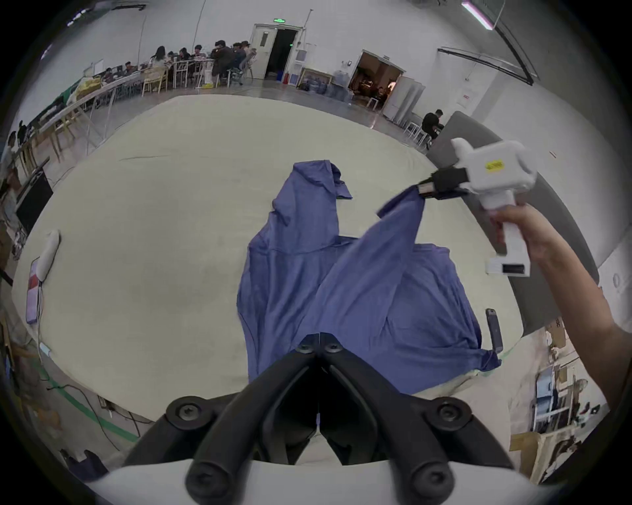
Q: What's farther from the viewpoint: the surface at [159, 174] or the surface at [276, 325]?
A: The surface at [159, 174]
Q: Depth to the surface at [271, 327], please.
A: About 9.2 in
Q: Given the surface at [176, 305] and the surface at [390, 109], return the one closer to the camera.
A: The surface at [176, 305]
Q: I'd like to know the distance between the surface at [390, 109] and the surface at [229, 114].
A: About 265.3 in
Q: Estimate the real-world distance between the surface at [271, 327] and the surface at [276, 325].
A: About 0.3 in
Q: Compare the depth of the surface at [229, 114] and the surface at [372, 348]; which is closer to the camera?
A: The surface at [372, 348]
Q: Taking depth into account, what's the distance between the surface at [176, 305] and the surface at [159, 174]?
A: About 13.7 in
